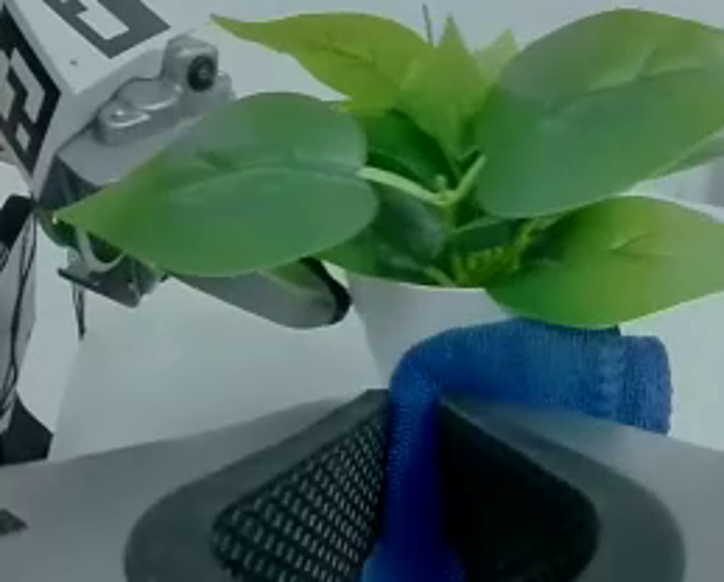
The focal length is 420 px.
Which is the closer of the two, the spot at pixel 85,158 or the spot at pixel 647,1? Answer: spot at pixel 85,158
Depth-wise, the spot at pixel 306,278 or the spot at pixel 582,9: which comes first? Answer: spot at pixel 306,278
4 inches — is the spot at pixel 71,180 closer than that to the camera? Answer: Nope
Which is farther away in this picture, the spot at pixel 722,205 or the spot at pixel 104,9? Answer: spot at pixel 722,205
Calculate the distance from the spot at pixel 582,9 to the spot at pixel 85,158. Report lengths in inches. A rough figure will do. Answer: 49
